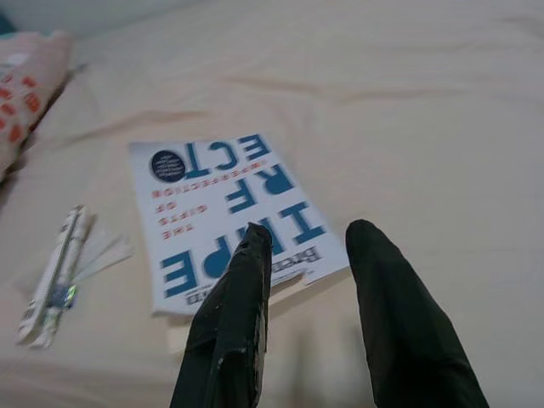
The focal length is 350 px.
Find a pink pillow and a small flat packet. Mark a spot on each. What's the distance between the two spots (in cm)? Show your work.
Pink pillow: at (26, 81), depth ≈ 62.2 cm
Small flat packet: at (55, 275), depth ≈ 33.6 cm
Offset in the image plane ≈ 37.6 cm
Depth offset = 62.2 − 33.6 = 28.6 cm
Distance = √(offset in the image plane² + depth offset²) = √(37.6² + 28.6²) = 47.2 cm
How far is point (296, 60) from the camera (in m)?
0.51
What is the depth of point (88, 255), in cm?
35.8
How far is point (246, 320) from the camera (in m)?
0.07
